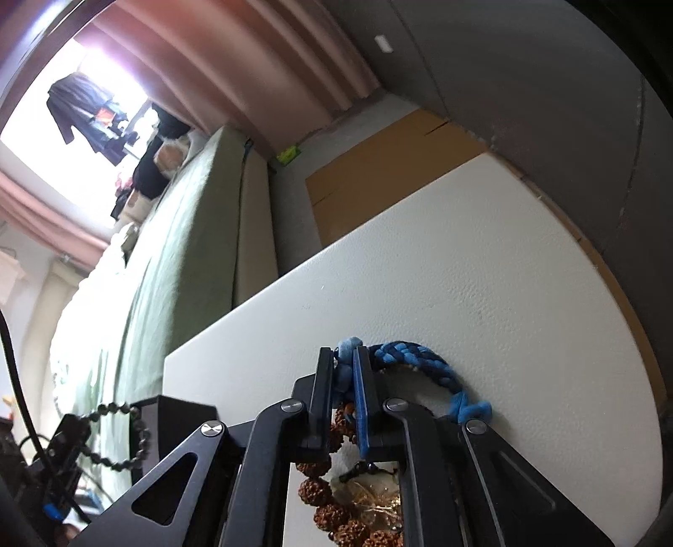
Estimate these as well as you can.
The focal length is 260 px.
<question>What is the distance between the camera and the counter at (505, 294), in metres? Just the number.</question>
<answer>0.114</answer>
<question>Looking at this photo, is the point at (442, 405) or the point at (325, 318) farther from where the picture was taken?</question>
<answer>point at (325, 318)</answer>
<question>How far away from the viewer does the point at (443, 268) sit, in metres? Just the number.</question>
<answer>0.141</answer>
